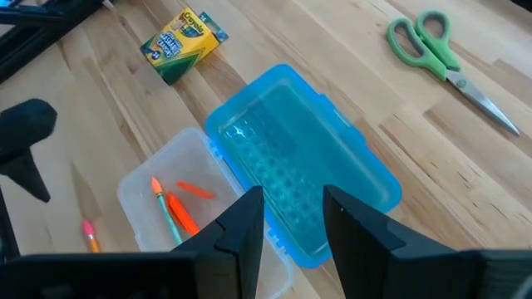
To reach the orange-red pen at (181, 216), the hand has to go left.
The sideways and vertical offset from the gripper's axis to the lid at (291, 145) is 0.014 m right and 0.060 m down.
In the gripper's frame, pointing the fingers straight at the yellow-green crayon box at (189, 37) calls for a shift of 0.133 m left and 0.071 m up.
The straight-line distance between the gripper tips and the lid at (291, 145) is 0.234 m.
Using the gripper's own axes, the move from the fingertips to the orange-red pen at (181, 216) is 0.124 m left, 0.142 m down and 0.192 m forward.
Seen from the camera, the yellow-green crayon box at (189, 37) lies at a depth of 0.397 m.
